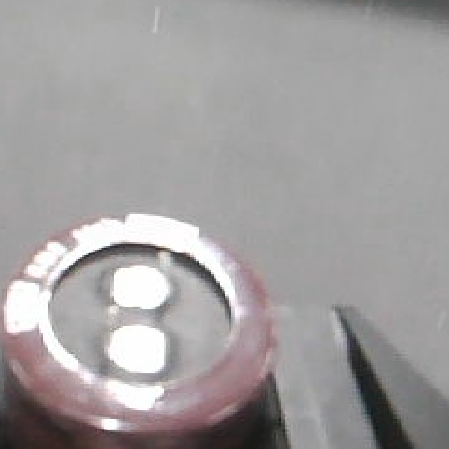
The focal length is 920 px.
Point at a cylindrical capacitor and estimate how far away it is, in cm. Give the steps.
Pixel: (135, 326)
Edges: (2, 408), (256, 408)
Apparent span = 256 - 2 = 254 px
Real span ≈ 2.6 cm
Depth = focal length * real span / apparent span = 920 * 2.6 / 254 = 9.4 cm
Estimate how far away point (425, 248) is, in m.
0.63
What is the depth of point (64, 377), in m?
0.09
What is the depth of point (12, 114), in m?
0.70
